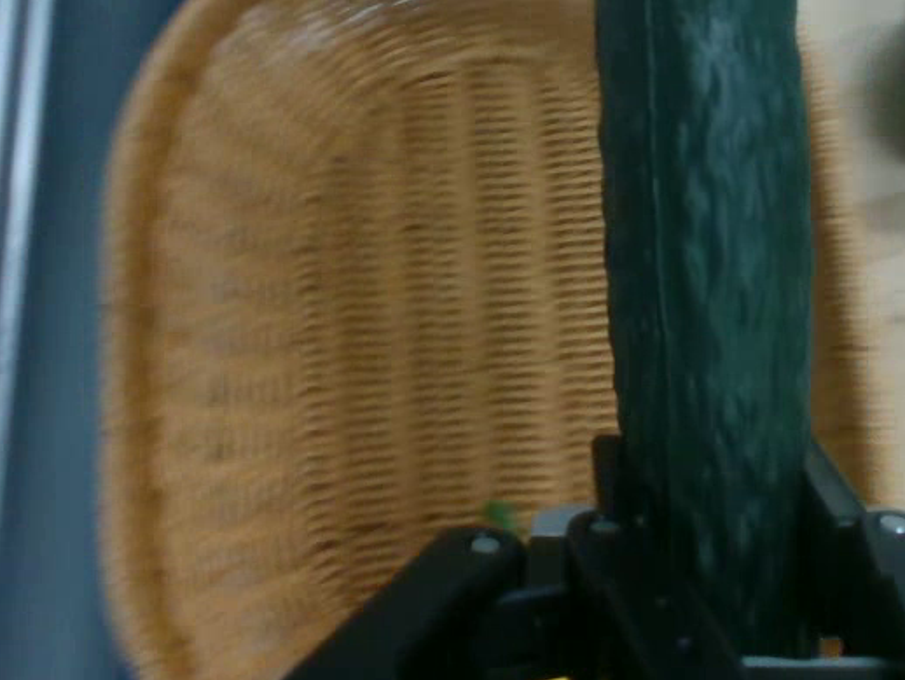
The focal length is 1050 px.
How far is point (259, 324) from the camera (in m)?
0.43
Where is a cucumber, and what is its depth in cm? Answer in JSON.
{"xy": [703, 235], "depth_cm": 14.3}
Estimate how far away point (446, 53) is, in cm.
45.4
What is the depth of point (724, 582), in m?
0.14
